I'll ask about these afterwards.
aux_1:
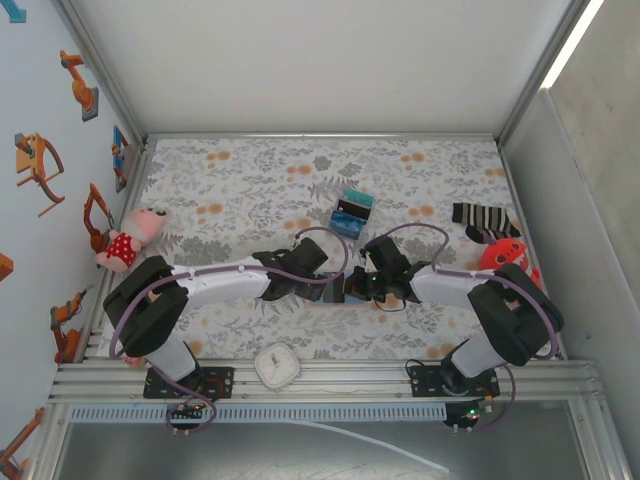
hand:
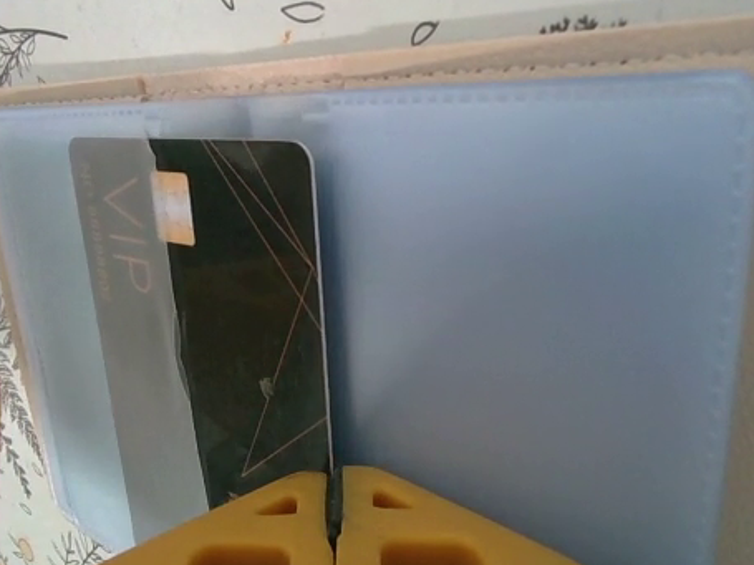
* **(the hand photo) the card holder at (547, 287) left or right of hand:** right
